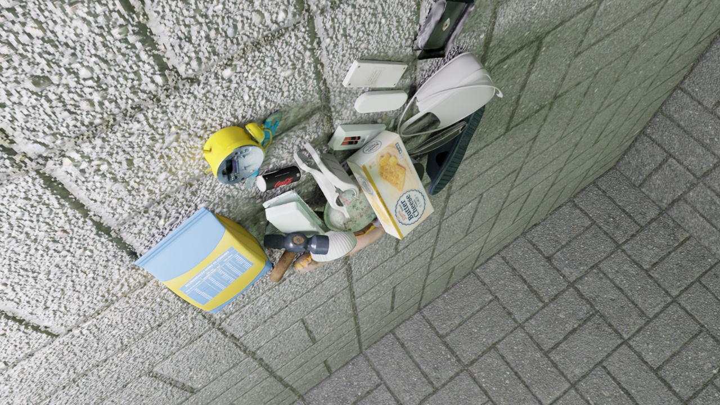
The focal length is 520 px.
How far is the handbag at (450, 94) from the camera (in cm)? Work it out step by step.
Edge pixels: (397, 129), (490, 77)
Real span ≈ 22.6 cm
Apparent span = √((490 − 397)² + (129 − 77)²) = 107 px
Depth = focal length × real span / apparent span = 520 × 22.6 / 107 = 109.8 cm
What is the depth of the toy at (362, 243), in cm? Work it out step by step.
Edge pixels: (294, 268), (384, 229)
Real span ≈ 25.6 cm
Apparent span = √((384 − 294)² + (268 − 229)²) = 98 px
Depth = focal length × real span / apparent span = 520 × 25.6 / 98 = 135.8 cm
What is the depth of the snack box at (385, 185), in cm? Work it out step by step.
Edge pixels: (369, 142), (415, 227)
Real span ≈ 20.1 cm
Apparent span = √((415 − 369)² + (227 − 142)²) = 97 px
Depth = focal length × real span / apparent span = 520 × 20.1 / 97 = 107.8 cm
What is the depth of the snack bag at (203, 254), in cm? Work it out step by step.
Edge pixels: (170, 290), (246, 229)
Real span ≈ 17.9 cm
Apparent span = √((246 − 170)² + (290 − 229)²) = 97 px
Depth = focal length × real span / apparent span = 520 × 17.9 / 97 = 96.0 cm
